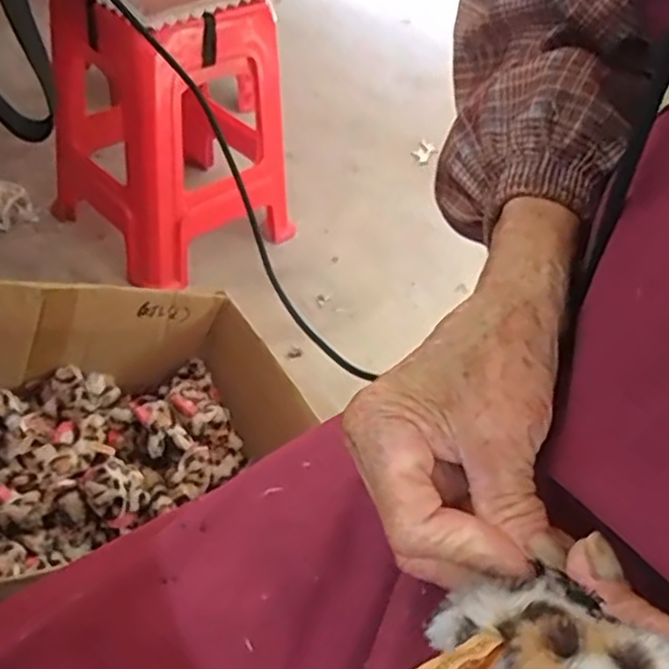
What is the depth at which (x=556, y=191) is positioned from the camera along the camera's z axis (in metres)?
0.302

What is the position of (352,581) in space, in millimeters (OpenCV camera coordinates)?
(8, 115, 319)

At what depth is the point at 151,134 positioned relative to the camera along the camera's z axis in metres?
1.212

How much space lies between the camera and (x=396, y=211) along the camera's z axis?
164.9 cm

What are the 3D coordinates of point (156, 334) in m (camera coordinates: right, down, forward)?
(-0.253, 0.001, 0.993)

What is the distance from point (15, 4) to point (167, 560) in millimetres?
440

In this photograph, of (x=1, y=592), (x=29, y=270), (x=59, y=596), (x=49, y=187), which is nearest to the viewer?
(x=59, y=596)

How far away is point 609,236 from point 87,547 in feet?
2.481

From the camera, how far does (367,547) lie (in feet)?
1.067

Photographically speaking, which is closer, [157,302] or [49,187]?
[157,302]

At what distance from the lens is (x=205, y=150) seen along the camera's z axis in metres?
1.553

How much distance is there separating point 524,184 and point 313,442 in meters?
0.169

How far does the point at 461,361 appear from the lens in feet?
0.805

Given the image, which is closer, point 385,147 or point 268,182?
point 268,182

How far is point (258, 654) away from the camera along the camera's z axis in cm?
30.2

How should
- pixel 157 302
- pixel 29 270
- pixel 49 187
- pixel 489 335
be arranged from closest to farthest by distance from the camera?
1. pixel 489 335
2. pixel 157 302
3. pixel 29 270
4. pixel 49 187

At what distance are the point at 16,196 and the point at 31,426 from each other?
2.434ft

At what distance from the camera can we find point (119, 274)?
56.39 inches

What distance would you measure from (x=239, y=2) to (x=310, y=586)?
3.604 ft

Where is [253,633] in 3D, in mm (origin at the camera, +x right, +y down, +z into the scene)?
(-36, 134, 304)

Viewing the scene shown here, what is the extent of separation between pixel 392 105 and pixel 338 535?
6.321 ft

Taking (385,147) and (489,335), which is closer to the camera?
(489,335)

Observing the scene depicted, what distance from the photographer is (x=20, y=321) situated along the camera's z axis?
2.837 ft
